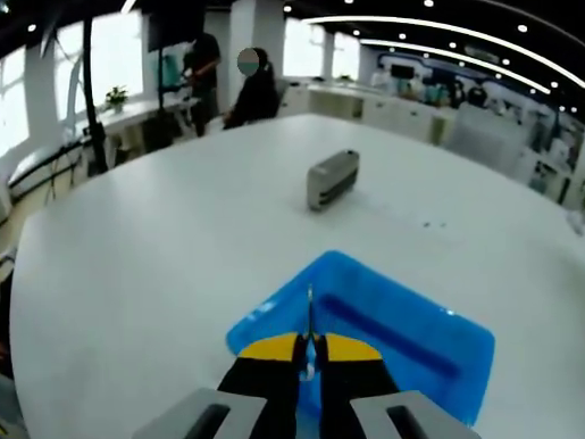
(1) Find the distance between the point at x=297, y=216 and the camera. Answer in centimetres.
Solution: 34.8
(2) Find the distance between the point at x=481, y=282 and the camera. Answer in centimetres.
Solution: 23.2
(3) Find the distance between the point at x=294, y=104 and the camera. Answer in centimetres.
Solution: 277.6
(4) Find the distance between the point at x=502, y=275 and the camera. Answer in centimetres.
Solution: 23.6
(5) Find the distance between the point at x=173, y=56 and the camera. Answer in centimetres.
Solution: 118.2
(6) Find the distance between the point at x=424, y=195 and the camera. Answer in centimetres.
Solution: 41.9
